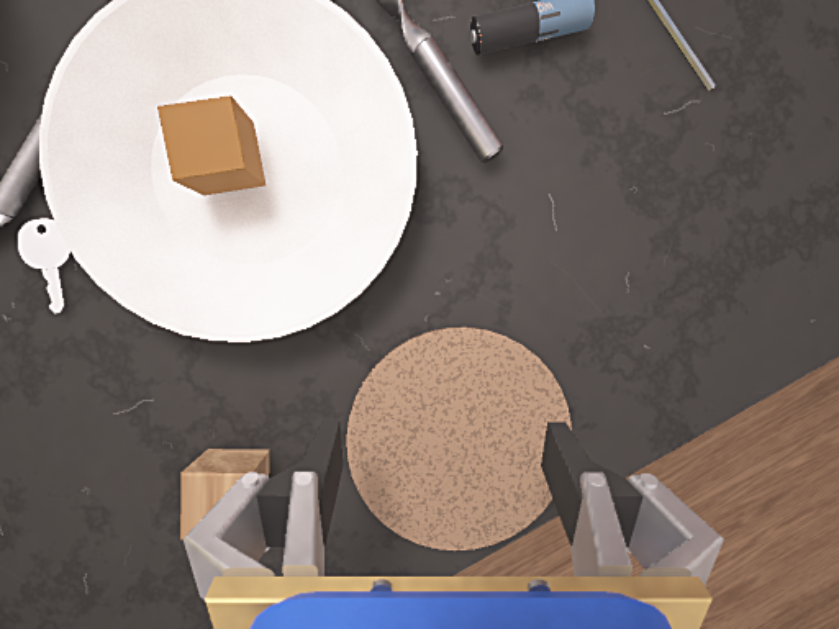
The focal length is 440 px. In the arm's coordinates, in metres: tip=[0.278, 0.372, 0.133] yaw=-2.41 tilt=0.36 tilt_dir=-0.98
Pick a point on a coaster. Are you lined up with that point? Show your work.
Coaster: pixel (454, 438)
Going straight down, the gripper lands at: (432, 412)
Gap right in the picture ~ 0.010 m
Gap up in the picture ~ -0.012 m
Picture right, in the arm's axes = (cos(yaw), sin(yaw)) = (cos(-2.41), sin(-2.41)) = (-0.744, -0.668)
Picture up, in the arm's axes = (-sin(yaw), cos(yaw)) = (0.668, -0.744)
Move = gap right * picture right + gap up * picture up = 0.010 * (-0.744, -0.668) + (-0.012) * (0.668, -0.744) = (-0.015, 0.002) m
Target = tip + move = (0.278, 0.372) + (-0.015, 0.002) = (0.263, 0.374) m
Length of the move = sqrt((-0.015)**2 + 0.002**2) = 0.015 m
Lined up (within 0.02 m)? 0.015 < 0.02, so yes
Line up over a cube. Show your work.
Cube: pixel (215, 480)
Going straight down, the gripper lands at: (432, 412)
Gap right in the picture ~ -0.087 m
Gap up in the picture ~ -0.019 m
Picture right, in the arm's axes = (cos(yaw), sin(yaw)) = (cos(-2.41), sin(-2.41)) = (-0.744, -0.668)
Picture up, in the arm's axes = (-sin(yaw), cos(yaw)) = (0.668, -0.744)
Move = gap right * picture right + gap up * picture up = -0.087 * (-0.744, -0.668) + (-0.019) * (0.668, -0.744) = (0.052, 0.072) m
Target = tip + move = (0.278, 0.372) + (0.052, 0.072) = (0.330, 0.444) m
Length of the move = sqrt(0.052**2 + 0.072**2) = 0.089 m
Lined up before the move (within 0.02 m)? 0.089 >= 0.02, so no
